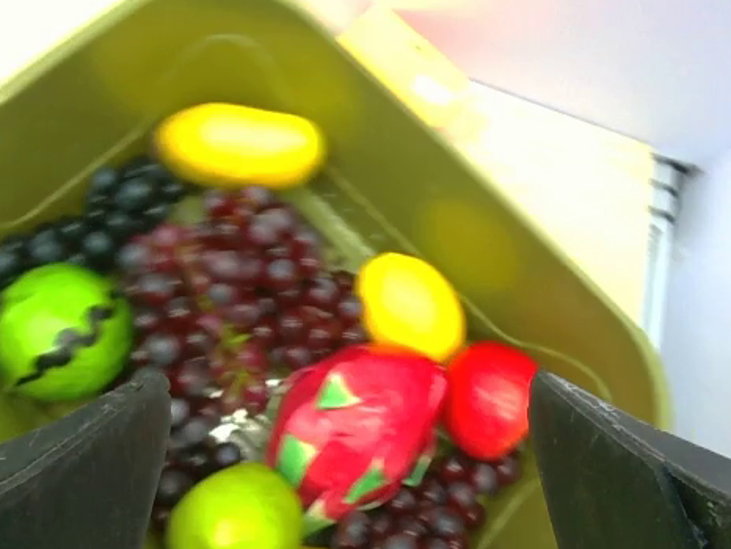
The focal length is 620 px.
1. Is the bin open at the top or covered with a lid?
It's open at the top, with no lid on it.
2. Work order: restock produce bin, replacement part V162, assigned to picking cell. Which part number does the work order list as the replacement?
V162
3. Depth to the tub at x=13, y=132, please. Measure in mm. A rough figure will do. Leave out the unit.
320
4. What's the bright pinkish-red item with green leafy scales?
A dragon fruit, probably artificial
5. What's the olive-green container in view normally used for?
It's used for holding or storing loose items.
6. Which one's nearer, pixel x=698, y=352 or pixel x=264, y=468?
pixel x=264, y=468
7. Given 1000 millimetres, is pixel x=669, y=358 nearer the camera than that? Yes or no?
yes
